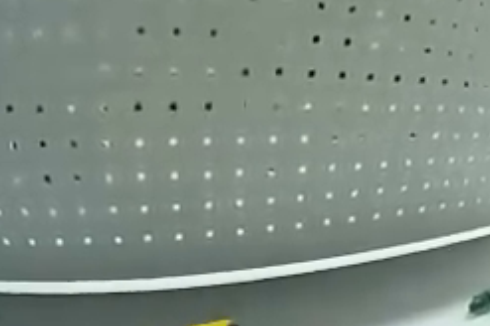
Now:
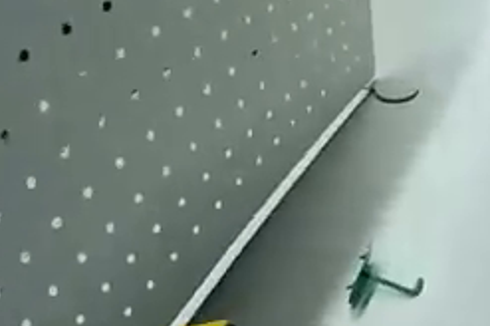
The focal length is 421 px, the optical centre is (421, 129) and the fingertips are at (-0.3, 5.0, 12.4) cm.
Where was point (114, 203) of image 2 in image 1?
[344, 158]
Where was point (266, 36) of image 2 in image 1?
[489, 129]
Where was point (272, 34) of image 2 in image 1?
out of view
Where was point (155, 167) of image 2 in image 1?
[378, 157]
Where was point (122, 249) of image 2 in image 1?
[330, 187]
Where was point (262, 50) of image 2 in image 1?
[482, 137]
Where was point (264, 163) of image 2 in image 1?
[445, 211]
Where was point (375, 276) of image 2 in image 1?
out of view
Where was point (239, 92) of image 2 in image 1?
[454, 152]
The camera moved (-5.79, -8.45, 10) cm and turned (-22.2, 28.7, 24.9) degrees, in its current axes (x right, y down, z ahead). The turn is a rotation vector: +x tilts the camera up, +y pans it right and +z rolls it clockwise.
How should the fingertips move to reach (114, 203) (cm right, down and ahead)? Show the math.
Match in image 1: (344, 158)
Lens distortion: too large to triangulate
Estimated depth ≈ 17.9 cm
Right of the camera ≈ -16.5 cm
Down from the camera ≈ 4.0 cm
From the fingertips = (right, down, depth) - fingertips = (-16.5, 4.0, 17.9) - (-0.3, 5.0, 12.4) = (-16.2, -1.0, 5.5) cm
Between the fingers? no
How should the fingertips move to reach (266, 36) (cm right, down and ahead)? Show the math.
Match in image 1: (489, 129)
Lens distortion: too large to triangulate
Estimated depth ≈ 28.8 cm
Right of the camera ≈ -11.3 cm
Down from the camera ≈ -6.8 cm
From the fingertips = (right, down, depth) - fingertips = (-11.3, -6.8, 28.8) - (-0.3, 5.0, 12.4) = (-11.0, -11.8, 16.4) cm
Between the fingers? no
